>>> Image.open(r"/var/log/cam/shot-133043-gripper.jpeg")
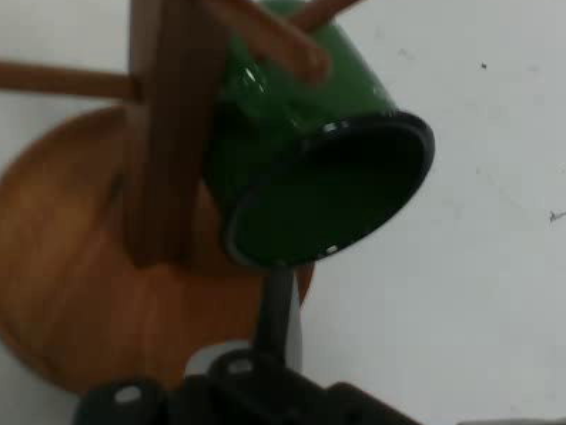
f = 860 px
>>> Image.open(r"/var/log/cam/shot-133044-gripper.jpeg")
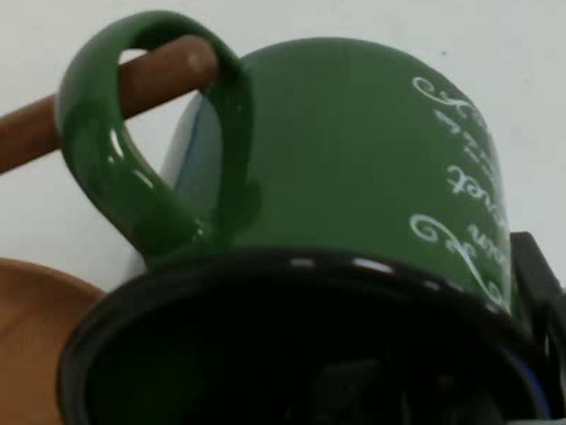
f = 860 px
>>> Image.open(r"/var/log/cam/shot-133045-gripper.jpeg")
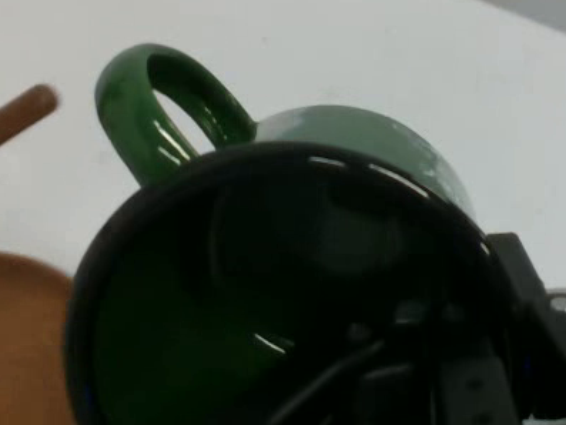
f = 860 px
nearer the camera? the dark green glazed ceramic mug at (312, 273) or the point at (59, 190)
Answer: dark green glazed ceramic mug at (312, 273)
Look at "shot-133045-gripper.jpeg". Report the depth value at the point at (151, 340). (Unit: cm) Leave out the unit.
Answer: 19.5
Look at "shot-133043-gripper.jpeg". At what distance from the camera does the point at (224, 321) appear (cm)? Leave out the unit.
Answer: 37.5
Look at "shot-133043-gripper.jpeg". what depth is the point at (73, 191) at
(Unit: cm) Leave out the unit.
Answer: 39.4
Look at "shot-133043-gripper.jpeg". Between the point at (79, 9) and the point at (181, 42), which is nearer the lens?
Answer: point at (181, 42)
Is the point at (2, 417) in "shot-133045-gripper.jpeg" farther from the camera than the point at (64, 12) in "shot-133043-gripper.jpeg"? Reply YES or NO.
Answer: NO
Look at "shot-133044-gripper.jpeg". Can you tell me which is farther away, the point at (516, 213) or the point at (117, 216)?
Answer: point at (516, 213)
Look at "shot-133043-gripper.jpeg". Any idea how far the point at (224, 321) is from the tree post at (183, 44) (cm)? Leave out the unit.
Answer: 15.8
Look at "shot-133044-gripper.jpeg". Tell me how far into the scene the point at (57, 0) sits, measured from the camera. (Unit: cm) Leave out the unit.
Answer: 42.6
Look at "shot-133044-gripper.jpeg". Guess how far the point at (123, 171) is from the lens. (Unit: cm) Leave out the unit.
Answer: 12.6
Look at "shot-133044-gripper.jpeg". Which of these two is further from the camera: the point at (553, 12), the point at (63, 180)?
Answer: point at (553, 12)
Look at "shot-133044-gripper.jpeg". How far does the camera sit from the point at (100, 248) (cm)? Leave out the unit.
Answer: 32.5
